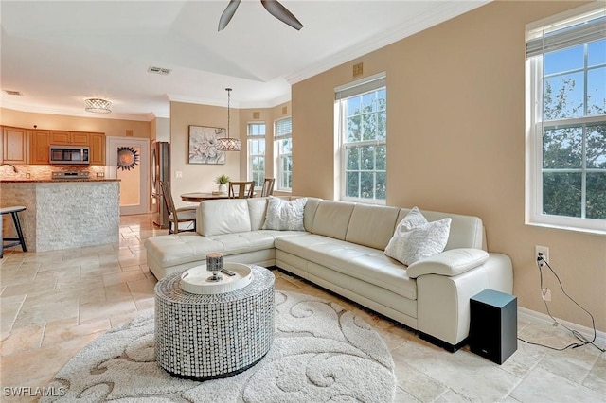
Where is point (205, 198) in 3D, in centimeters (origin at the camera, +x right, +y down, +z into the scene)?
(-159, -5, 522)

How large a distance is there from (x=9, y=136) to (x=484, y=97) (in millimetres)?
9132

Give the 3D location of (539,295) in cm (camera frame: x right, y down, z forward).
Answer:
(188, 75, 254)

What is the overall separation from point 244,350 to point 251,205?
8.65 ft

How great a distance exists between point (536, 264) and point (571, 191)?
62 cm

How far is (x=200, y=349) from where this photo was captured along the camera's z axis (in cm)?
172

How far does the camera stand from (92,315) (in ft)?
8.67

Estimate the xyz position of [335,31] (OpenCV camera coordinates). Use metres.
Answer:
(0.39, -2.02, 3.78)

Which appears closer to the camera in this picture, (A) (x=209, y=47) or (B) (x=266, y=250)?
(B) (x=266, y=250)

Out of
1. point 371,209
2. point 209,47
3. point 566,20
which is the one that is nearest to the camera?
point 566,20

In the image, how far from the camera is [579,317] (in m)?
2.35

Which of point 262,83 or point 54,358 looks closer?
point 54,358

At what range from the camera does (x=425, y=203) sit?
3375 mm

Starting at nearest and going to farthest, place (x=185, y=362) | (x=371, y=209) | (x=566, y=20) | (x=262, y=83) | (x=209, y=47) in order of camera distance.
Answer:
(x=185, y=362) → (x=566, y=20) → (x=371, y=209) → (x=209, y=47) → (x=262, y=83)

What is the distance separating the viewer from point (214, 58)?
16.4ft

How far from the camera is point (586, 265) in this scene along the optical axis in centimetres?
229

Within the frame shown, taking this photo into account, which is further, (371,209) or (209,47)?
(209,47)

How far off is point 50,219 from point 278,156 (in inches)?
163

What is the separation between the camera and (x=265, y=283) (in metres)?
2.04

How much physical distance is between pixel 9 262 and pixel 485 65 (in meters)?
6.00

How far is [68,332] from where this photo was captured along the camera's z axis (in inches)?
92.9

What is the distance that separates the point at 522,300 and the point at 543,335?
35 cm

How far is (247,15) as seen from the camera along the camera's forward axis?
12.4 ft
